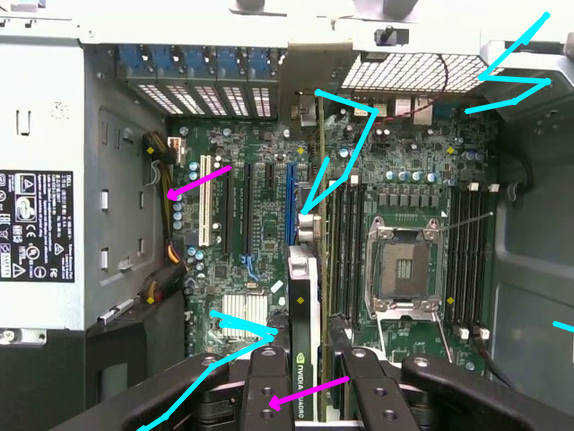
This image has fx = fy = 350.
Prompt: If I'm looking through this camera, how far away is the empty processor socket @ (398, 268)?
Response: 35.2 centimetres

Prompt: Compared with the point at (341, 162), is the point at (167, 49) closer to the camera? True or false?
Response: true

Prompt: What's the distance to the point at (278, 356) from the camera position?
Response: 10.5 centimetres

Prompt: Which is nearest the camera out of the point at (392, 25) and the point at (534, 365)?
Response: the point at (392, 25)

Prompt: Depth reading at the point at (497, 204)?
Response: 35.1 centimetres

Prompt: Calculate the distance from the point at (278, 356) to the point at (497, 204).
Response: 33.1 centimetres

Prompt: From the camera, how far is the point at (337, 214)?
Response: 34.7 centimetres

